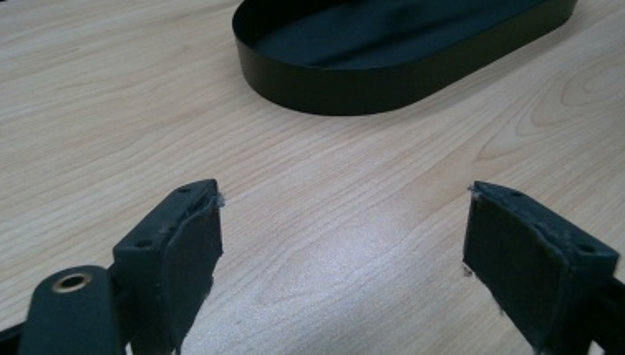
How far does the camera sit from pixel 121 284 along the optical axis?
67mm

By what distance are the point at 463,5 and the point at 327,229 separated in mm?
255

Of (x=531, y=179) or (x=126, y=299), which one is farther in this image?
(x=531, y=179)

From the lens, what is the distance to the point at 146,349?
71mm

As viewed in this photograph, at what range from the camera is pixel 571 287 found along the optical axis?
6.6 centimetres

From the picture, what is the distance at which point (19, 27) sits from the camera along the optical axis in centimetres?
33.0

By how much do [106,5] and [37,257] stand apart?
0.298 metres

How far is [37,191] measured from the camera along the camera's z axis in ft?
0.606

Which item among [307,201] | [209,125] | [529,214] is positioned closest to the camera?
[529,214]

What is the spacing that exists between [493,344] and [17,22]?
0.453m

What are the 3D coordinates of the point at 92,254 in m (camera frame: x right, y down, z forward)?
(-0.098, 0.034, 0.157)

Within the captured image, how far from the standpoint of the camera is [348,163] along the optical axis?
7.41 inches

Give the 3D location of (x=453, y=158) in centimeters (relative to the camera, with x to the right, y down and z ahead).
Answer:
(7.3, -1.0, 18.7)

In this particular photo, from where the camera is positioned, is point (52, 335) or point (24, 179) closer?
point (52, 335)

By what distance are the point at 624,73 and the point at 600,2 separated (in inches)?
4.59

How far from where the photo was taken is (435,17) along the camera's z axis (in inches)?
11.57

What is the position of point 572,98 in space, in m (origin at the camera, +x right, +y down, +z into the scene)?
(0.155, -0.047, 0.215)

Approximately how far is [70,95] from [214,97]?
0.339 feet

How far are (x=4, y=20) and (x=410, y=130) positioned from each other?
396 mm

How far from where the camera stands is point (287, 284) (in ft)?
0.470

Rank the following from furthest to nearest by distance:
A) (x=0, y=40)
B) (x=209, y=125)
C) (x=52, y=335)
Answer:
(x=0, y=40), (x=209, y=125), (x=52, y=335)

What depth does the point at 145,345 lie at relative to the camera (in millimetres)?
71

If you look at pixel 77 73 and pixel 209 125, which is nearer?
pixel 209 125
